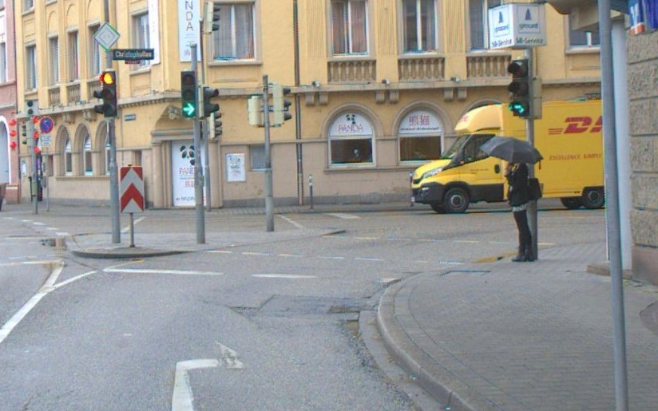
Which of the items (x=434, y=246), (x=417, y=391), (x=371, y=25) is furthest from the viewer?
(x=371, y=25)

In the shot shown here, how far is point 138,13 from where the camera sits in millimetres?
44610

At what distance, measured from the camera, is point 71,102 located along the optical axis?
50.1 m

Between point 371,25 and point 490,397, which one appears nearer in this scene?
point 490,397

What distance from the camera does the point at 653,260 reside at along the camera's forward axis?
578 inches

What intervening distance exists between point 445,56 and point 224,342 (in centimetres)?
3330

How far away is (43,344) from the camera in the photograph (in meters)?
10.7

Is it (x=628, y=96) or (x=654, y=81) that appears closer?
(x=654, y=81)

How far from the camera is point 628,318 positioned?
11704 millimetres

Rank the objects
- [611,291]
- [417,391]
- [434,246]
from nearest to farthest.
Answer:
1. [417,391]
2. [611,291]
3. [434,246]

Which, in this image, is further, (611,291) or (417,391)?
(611,291)

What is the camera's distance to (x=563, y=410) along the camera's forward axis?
297 inches

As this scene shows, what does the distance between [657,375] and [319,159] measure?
34.6 metres

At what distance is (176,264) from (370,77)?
81.2ft

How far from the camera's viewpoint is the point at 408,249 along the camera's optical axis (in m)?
22.2

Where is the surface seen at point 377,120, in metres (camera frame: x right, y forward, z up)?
(1.59, 43.43, 2.70)

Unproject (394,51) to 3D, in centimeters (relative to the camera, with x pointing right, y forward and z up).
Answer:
(215, 4306, 487)

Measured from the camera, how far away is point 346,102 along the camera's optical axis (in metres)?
43.2

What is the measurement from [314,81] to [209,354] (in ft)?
108

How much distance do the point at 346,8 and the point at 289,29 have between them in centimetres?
211

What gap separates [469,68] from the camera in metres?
43.3

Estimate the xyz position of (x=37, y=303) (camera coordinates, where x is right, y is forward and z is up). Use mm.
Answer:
(-3158, 13794, -1018)

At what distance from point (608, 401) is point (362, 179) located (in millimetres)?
35718
